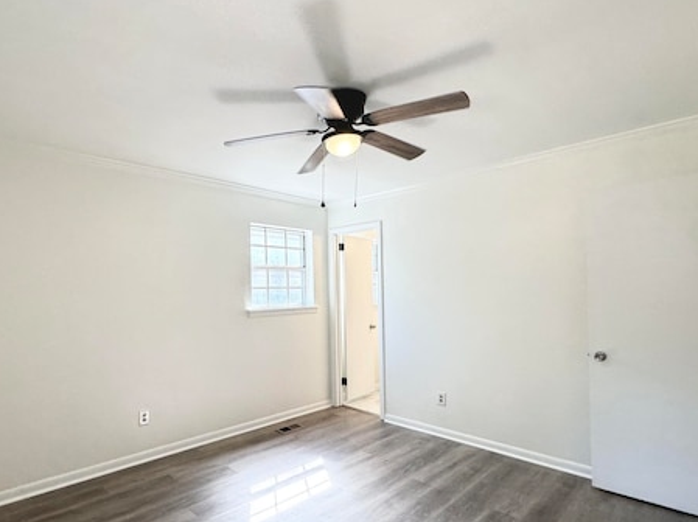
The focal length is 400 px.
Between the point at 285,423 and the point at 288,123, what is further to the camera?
the point at 285,423

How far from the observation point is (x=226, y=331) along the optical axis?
3694 millimetres

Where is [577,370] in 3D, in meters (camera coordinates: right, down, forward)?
(1.68, 0.84, 3.25)

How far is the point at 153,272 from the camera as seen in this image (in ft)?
10.5

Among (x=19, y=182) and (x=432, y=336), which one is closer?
(x=19, y=182)

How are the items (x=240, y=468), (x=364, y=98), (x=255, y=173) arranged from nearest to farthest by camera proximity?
(x=364, y=98), (x=240, y=468), (x=255, y=173)

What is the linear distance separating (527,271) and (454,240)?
0.69 metres

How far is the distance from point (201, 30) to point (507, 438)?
12.0 ft

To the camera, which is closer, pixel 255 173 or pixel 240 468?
pixel 240 468

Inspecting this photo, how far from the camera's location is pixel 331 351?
4796mm

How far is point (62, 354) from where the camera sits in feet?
8.58

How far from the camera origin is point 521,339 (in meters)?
3.52

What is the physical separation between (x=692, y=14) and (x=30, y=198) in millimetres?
3671

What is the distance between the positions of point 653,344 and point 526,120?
165cm

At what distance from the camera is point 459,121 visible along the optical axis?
273cm

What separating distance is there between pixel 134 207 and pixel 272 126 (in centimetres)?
145

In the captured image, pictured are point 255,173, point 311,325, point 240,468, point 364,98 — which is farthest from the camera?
point 311,325

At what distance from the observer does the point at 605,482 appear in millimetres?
2923

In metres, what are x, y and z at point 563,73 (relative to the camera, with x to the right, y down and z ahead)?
(1.03, -0.91, 2.25)

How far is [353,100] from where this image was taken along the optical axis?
2.17 metres

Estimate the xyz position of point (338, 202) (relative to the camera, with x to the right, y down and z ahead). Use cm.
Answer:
(-17, -67, 482)

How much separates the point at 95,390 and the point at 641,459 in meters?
3.83

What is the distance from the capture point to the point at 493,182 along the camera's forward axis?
3.72 meters
